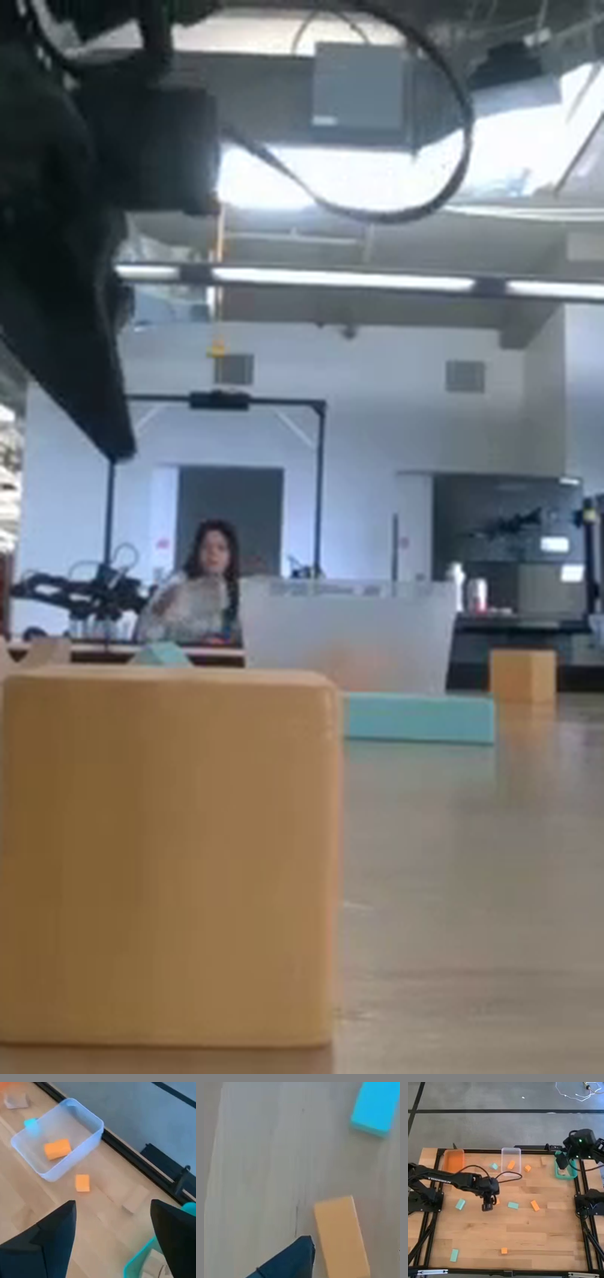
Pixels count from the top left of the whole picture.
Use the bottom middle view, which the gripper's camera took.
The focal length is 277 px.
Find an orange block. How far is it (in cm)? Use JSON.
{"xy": [340, 1240], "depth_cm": 20.6}
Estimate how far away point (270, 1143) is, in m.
0.225
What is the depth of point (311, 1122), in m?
0.227
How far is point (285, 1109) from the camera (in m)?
0.228
